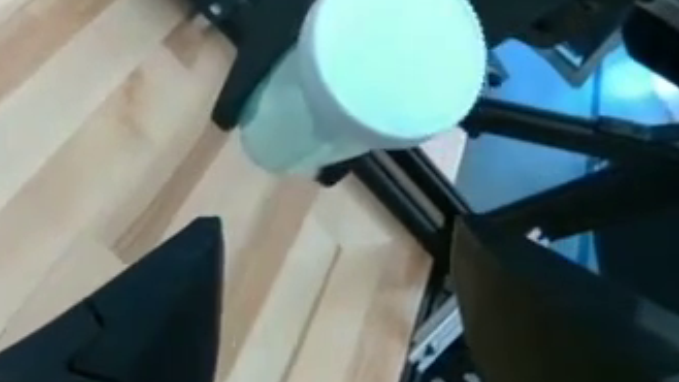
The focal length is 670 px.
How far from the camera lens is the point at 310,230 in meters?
0.537

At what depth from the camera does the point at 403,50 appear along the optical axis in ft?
0.293

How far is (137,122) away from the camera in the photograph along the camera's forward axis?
1.463ft

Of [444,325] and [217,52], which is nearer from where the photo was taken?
[217,52]

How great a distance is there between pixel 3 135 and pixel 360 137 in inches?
13.65

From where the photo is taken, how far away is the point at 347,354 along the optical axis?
524 millimetres

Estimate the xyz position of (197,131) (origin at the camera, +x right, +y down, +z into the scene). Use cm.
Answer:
(-10.5, -4.4, 48.3)

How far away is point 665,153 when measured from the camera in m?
0.499

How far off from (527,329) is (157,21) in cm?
45.8

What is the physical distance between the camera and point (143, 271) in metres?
0.084

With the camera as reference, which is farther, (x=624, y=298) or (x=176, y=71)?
(x=176, y=71)

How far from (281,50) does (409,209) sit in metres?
0.488

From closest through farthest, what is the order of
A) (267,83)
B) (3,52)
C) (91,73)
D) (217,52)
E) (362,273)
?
1. (267,83)
2. (3,52)
3. (91,73)
4. (217,52)
5. (362,273)

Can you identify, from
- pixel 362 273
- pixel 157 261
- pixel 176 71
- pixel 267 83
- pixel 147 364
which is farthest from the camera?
pixel 362 273

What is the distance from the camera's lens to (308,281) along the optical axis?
1.700 ft

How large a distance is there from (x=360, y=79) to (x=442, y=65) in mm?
12

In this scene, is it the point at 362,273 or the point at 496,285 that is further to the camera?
the point at 362,273

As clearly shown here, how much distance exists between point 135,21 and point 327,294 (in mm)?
253

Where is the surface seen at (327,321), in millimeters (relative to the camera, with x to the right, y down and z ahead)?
(-11, 97, 518)

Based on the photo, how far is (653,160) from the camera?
1.669 ft

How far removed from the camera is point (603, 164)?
1.785 ft

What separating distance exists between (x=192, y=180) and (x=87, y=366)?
41.5 cm

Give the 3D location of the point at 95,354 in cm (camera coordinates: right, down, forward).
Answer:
(-2.3, 1.5, 6.3)
